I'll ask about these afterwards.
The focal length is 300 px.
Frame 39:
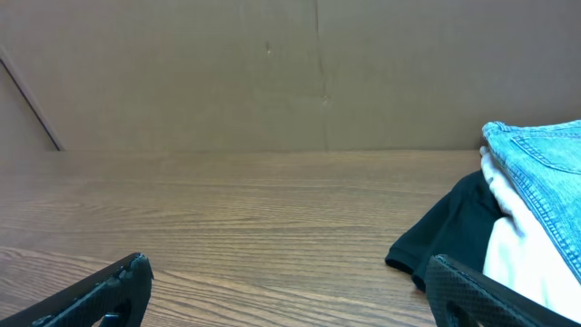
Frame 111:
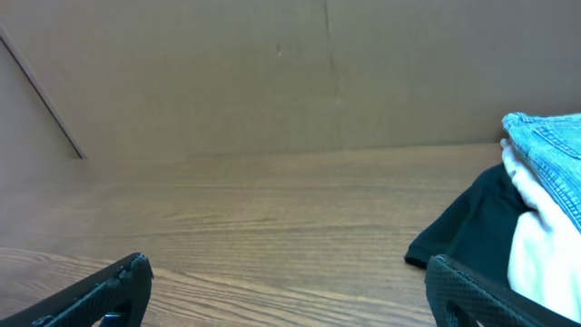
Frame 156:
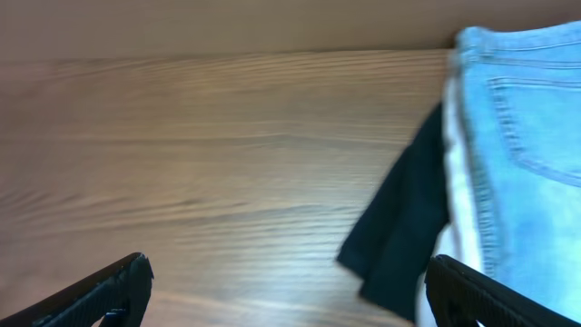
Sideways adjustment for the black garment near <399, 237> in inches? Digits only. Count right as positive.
5.0
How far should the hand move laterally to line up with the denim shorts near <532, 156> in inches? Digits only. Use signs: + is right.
9.8
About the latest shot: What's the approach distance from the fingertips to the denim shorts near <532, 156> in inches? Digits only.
8.1
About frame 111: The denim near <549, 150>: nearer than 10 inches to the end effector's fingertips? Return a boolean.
false
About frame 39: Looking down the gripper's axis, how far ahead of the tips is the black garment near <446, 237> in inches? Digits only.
7.8
